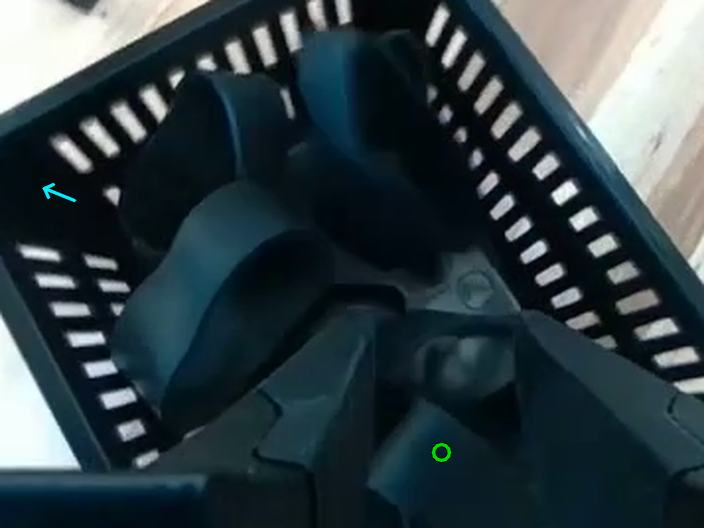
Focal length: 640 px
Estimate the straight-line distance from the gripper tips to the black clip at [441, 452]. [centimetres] approx. 2.4 centimeters
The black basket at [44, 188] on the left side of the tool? yes
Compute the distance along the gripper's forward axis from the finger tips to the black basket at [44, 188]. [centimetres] approx. 3.3 centimeters
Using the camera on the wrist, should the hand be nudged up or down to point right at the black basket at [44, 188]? up
